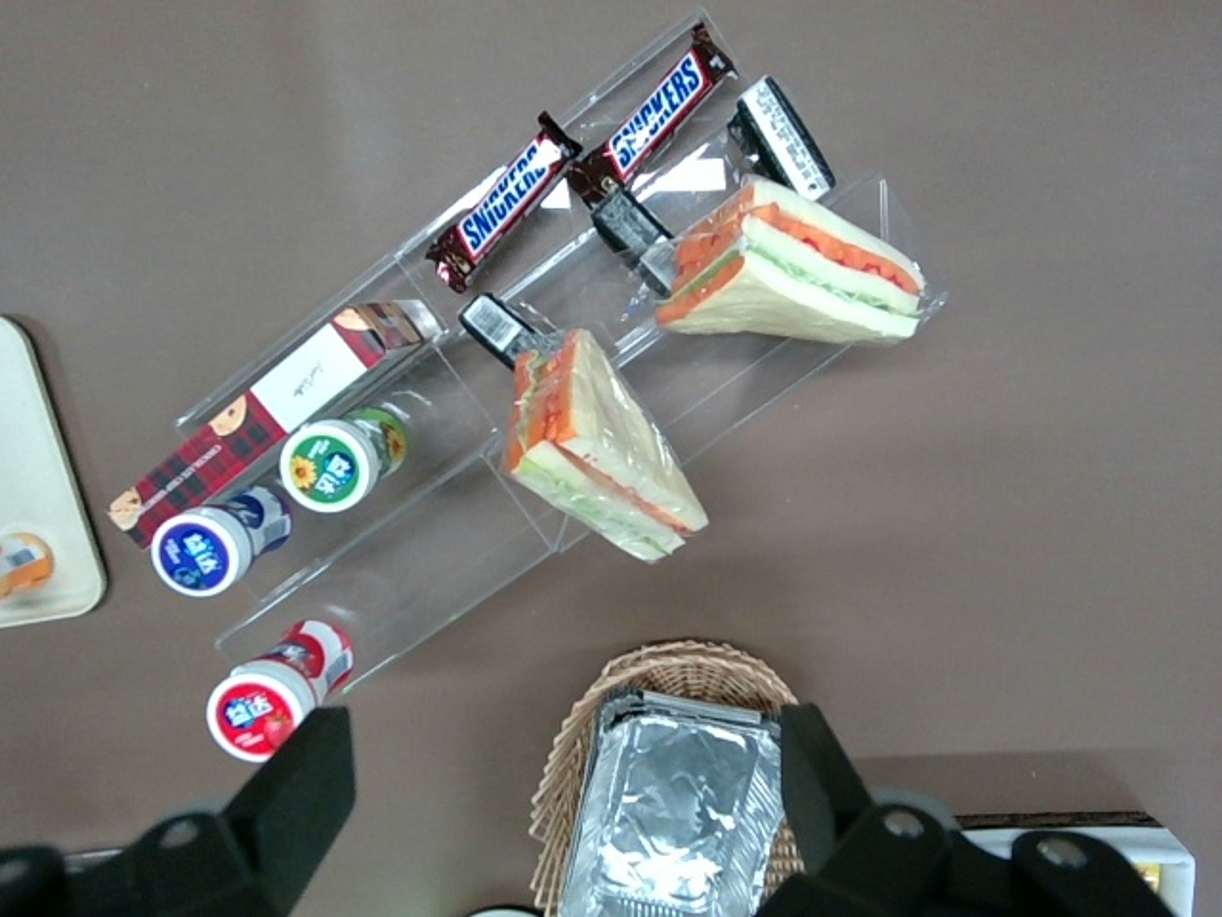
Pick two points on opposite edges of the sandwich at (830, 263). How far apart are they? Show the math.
Actual size: about 13.6 cm
Edge pixels: (677, 253), (919, 269)
Size in the image = sqrt((919 - 677)^2 + (269 - 253)^2) = 243 px
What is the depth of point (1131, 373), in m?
0.580
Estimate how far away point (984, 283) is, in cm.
57.2
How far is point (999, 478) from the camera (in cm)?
60.1
